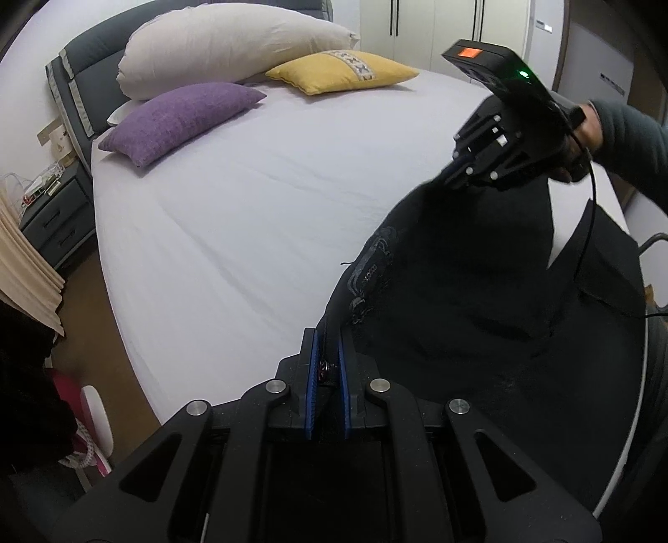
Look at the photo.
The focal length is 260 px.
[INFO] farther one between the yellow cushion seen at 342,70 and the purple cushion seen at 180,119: The yellow cushion
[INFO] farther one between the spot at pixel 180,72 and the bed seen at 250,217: The spot at pixel 180,72
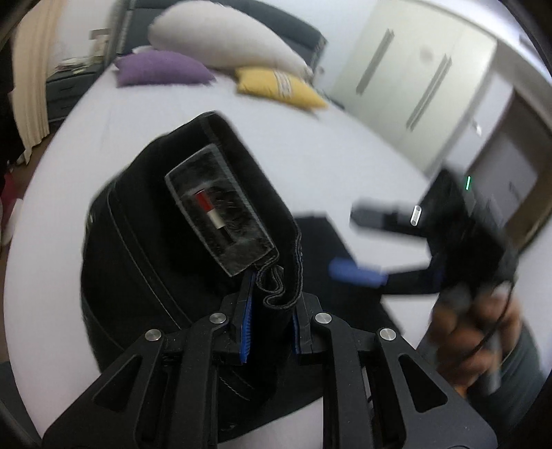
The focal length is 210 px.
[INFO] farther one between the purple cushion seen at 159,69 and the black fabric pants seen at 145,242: The purple cushion
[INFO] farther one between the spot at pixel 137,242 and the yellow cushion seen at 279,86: The yellow cushion seen at 279,86
